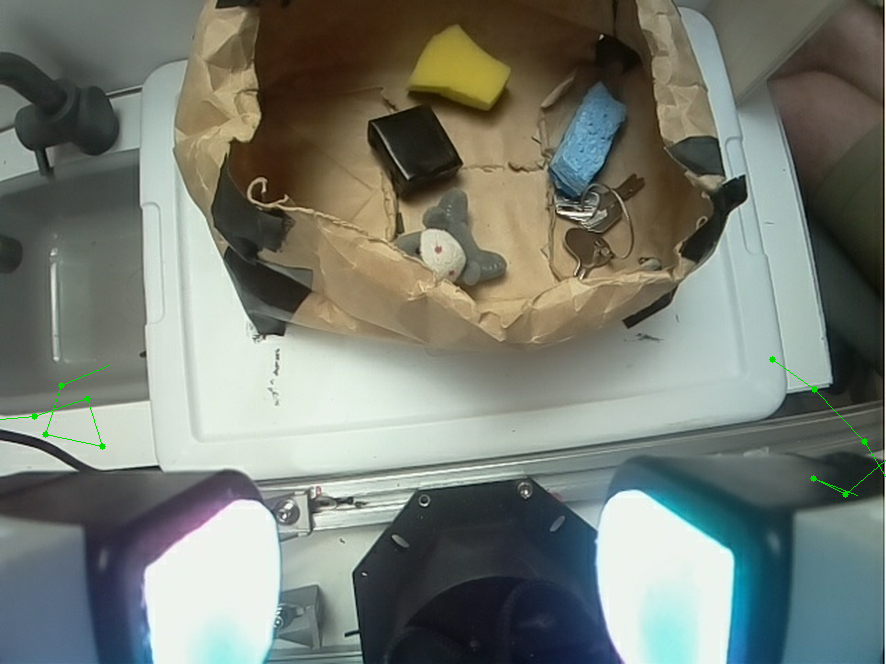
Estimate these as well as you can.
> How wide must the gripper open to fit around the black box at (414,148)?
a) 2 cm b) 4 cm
b
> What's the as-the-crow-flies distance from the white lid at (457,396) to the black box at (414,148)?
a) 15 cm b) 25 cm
a
